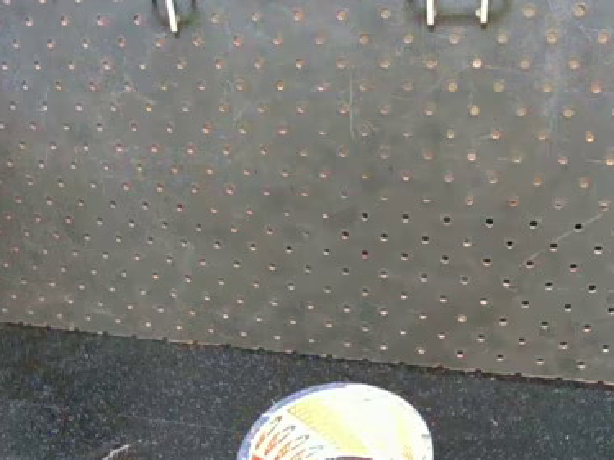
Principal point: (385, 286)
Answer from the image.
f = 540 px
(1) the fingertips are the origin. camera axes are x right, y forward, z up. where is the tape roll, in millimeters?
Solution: (-29, 201, -63)
